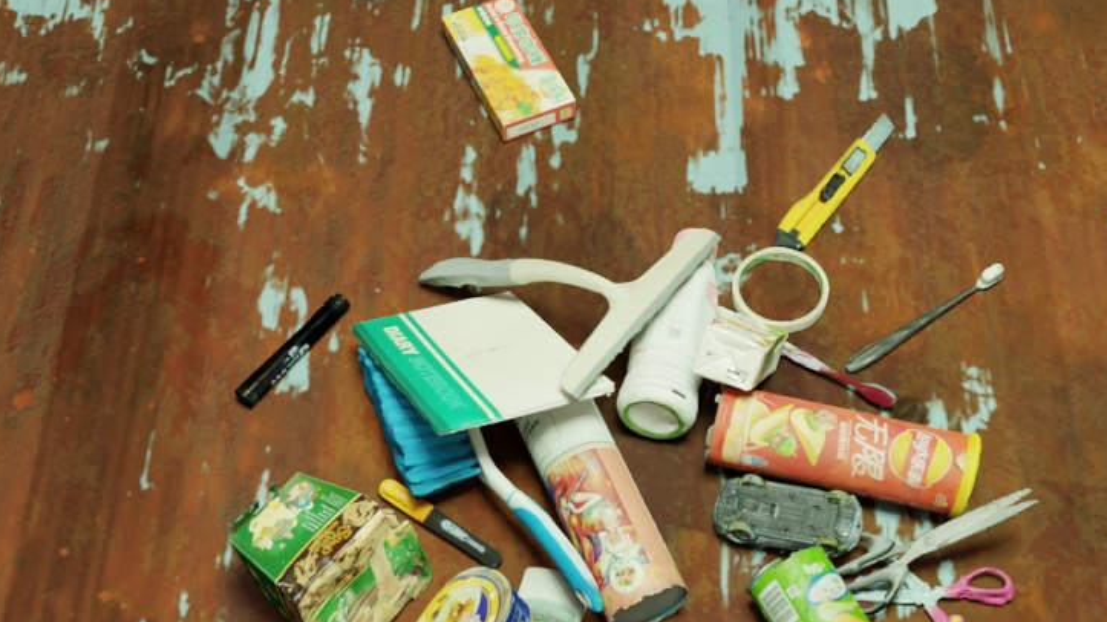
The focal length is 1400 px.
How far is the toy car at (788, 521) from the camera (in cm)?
114.2
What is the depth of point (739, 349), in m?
1.153
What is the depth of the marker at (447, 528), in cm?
115.7
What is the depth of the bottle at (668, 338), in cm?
121.5
